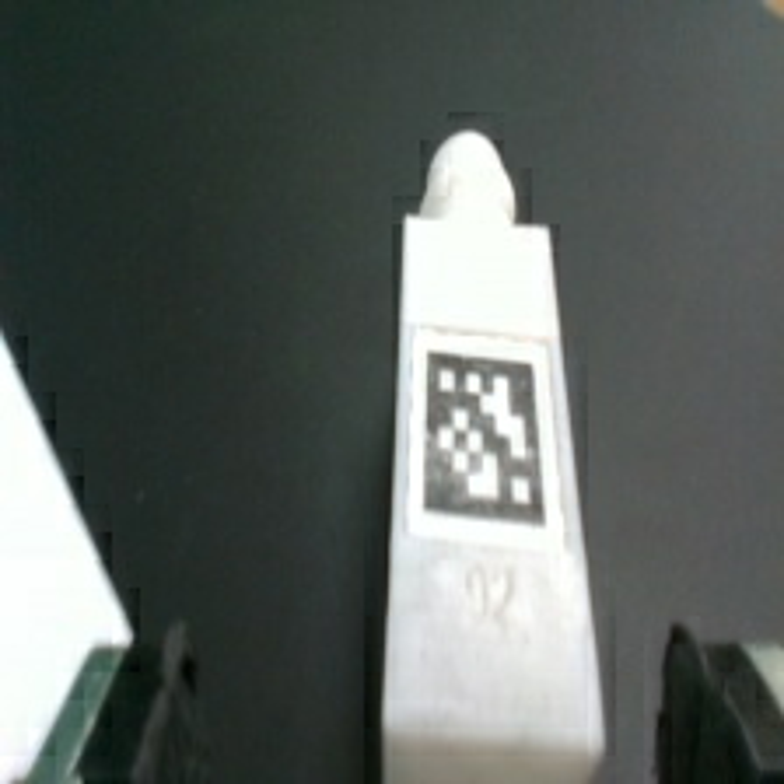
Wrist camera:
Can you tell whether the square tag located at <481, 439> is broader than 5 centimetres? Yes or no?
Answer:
no
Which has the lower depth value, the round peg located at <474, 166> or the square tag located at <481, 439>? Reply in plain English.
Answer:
Of the round peg located at <474, 166> and the square tag located at <481, 439>, the one in front from the camera's view is the square tag.
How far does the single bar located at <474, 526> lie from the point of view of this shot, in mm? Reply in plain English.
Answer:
Looking through the camera, the single bar located at <474, 526> is about 89 millimetres away.
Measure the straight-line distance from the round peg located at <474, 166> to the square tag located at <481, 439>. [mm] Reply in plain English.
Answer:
A string stretched from the round peg located at <474, 166> to the square tag located at <481, 439> would measure 48 millimetres.
